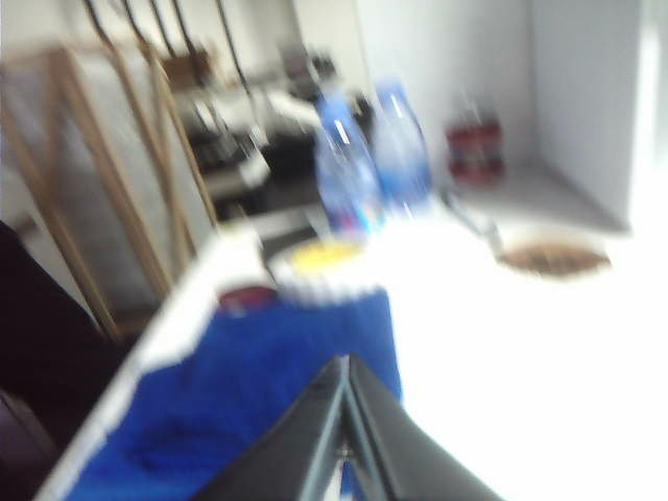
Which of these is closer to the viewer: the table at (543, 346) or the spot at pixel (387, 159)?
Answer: the table at (543, 346)
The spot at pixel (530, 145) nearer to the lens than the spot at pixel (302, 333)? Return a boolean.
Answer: false
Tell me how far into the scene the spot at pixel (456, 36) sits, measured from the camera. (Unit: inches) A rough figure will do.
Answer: about 22 inches
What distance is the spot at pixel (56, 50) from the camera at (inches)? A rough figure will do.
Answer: about 61 inches
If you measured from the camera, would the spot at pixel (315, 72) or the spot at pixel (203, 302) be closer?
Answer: the spot at pixel (203, 302)
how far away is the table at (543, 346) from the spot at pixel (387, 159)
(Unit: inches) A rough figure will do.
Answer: about 12 inches
